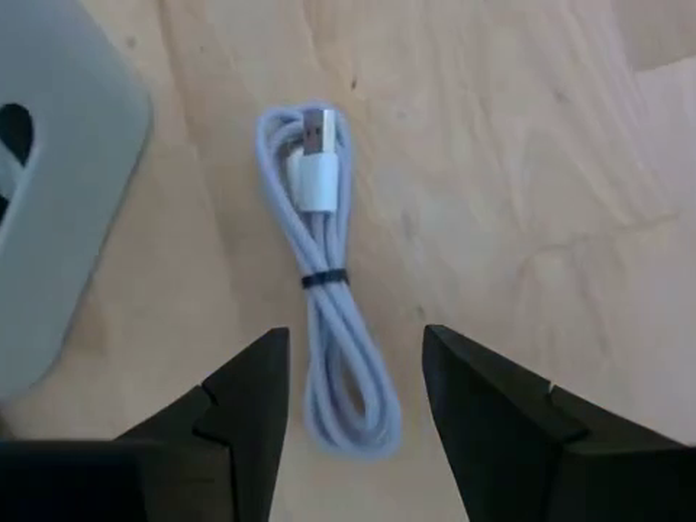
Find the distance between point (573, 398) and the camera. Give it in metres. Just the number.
0.072
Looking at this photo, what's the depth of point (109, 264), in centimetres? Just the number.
15.4
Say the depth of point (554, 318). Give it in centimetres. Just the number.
14.5
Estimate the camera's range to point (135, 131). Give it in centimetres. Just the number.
14.7
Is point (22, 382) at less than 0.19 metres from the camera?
Yes
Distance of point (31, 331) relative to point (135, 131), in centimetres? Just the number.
7.0
